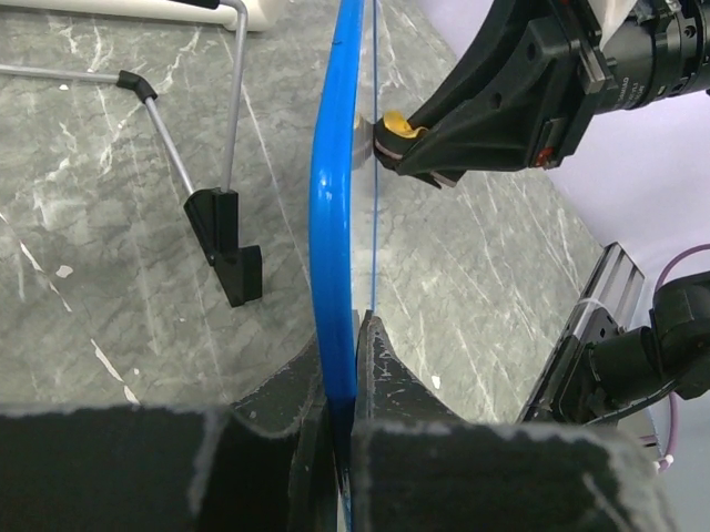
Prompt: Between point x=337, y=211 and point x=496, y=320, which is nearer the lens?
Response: point x=337, y=211

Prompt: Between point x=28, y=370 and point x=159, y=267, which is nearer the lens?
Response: point x=28, y=370

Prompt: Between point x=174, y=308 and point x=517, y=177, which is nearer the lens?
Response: point x=174, y=308

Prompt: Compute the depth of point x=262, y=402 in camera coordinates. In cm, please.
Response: about 8.1 centimeters

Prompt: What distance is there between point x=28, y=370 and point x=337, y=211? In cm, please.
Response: about 20.7 centimeters

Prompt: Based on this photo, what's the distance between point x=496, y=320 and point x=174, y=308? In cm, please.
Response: about 28.0 centimeters

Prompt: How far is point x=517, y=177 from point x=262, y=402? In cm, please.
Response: about 57.5 centimeters

